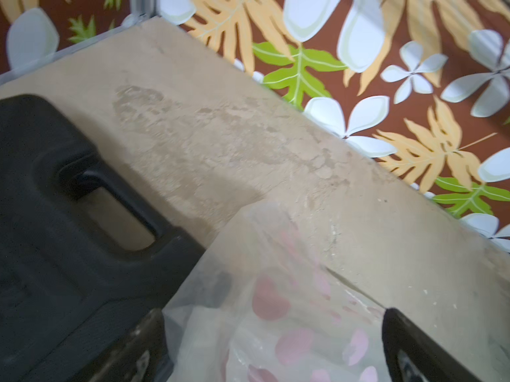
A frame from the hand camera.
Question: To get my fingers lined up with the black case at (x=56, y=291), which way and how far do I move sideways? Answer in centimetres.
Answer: Left 13.4 cm.

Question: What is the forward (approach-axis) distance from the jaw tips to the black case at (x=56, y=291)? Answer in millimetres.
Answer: 34 mm.

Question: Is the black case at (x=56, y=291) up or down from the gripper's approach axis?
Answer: Down.

